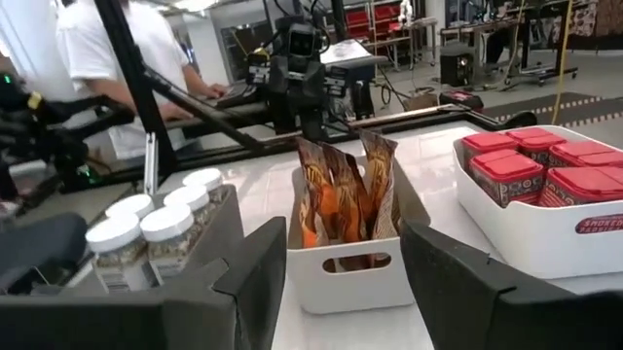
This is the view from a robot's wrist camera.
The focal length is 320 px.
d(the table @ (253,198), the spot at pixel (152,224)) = 27.1 cm
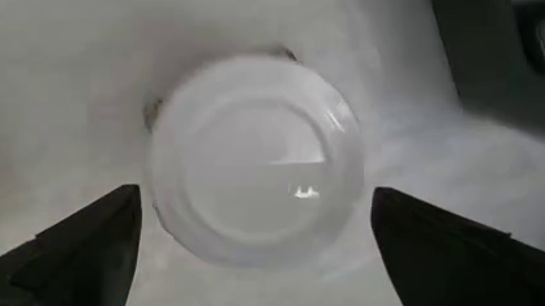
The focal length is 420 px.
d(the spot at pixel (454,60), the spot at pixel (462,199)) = 6.9 cm
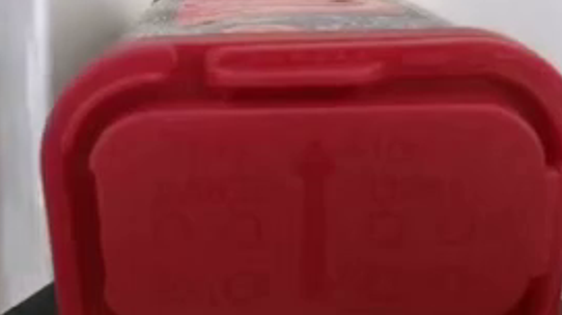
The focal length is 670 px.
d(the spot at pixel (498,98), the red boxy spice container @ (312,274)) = 2.1 cm
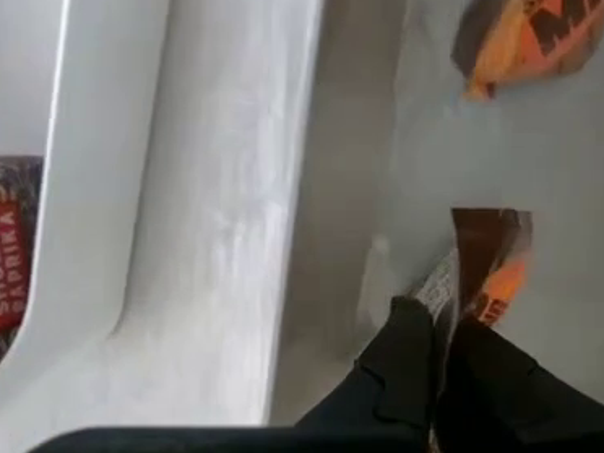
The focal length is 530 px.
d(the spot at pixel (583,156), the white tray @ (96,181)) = 16.1 cm
